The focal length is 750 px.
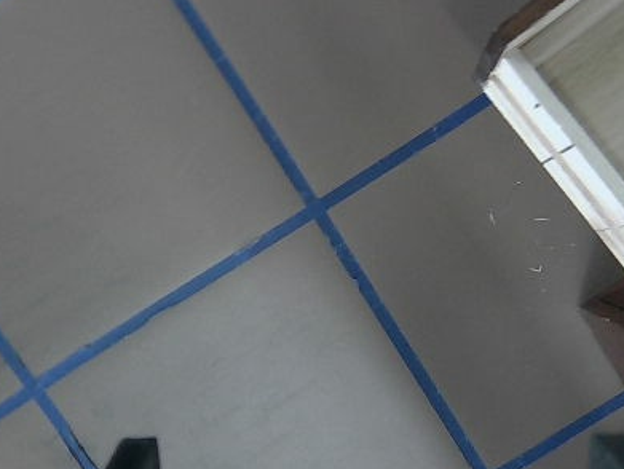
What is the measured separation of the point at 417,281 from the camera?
51.1 cm

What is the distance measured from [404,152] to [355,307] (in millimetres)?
110

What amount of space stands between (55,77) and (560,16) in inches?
12.35

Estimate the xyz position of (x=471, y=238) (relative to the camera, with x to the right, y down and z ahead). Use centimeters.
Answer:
(10.9, 0.3, 51.1)

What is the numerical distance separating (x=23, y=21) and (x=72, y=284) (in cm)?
17.3

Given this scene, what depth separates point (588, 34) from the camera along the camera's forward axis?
0.40 m

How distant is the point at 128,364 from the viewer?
507mm

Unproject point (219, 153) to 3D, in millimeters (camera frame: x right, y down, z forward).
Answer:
(-61, -53, 499)

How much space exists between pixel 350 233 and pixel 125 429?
205 mm

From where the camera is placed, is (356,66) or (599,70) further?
(356,66)

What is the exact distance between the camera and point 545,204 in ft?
1.68

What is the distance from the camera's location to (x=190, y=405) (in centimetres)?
51.1

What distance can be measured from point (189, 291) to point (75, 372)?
3.75 inches

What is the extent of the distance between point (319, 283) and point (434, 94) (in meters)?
0.15

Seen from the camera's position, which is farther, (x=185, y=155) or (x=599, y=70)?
(x=185, y=155)

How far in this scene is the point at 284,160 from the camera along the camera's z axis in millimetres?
502

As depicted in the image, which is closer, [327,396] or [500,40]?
[500,40]

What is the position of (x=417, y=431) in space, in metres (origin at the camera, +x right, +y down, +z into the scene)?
(0.074, 0.139, 0.519)

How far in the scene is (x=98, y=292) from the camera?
19.79 inches

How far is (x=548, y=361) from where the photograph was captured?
1.704 feet

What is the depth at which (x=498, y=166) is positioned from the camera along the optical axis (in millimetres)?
508
